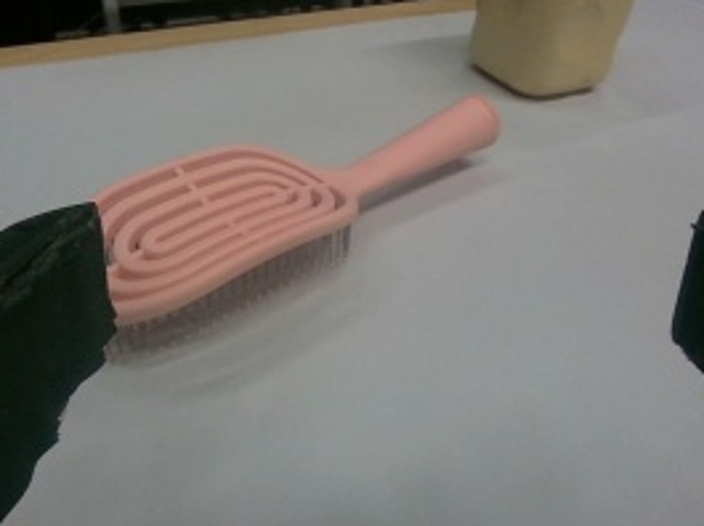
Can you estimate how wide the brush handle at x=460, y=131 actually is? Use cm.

2.1 centimeters

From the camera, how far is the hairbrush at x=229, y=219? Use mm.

218 millimeters

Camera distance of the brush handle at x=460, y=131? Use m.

0.296 meters

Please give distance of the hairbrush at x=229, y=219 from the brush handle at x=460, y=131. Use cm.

13.7 centimeters

